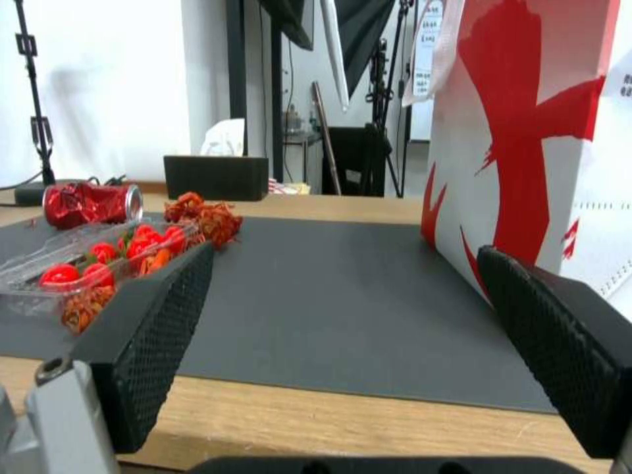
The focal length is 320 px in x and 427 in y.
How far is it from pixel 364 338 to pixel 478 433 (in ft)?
0.35

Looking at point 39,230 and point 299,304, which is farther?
point 39,230

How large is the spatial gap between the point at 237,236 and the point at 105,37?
63.8 cm

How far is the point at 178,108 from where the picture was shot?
824 millimetres

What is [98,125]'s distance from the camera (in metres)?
0.87

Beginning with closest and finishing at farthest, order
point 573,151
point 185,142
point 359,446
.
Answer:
1. point 359,446
2. point 573,151
3. point 185,142

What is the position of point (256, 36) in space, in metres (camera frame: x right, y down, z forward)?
(-0.208, -0.524, 1.094)

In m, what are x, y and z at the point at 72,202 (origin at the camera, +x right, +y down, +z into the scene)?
(-0.401, -0.045, 0.518)

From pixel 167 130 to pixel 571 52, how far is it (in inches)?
33.58

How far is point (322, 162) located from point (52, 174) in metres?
2.23

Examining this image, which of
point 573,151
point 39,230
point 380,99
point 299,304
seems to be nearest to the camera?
point 573,151

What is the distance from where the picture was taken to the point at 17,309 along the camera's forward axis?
12.11 inches

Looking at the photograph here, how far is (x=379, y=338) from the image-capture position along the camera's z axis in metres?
0.28

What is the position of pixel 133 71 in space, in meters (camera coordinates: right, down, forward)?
(-0.476, -0.328, 0.823)

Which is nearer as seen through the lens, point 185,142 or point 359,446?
point 359,446

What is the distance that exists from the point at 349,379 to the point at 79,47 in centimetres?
98.9

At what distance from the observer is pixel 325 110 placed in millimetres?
2865

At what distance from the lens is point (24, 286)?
305 mm

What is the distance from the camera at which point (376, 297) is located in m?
0.35

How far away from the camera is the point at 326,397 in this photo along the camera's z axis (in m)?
0.22

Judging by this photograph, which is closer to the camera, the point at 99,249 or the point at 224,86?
the point at 99,249

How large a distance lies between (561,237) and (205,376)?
0.27 metres

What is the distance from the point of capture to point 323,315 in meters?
0.32
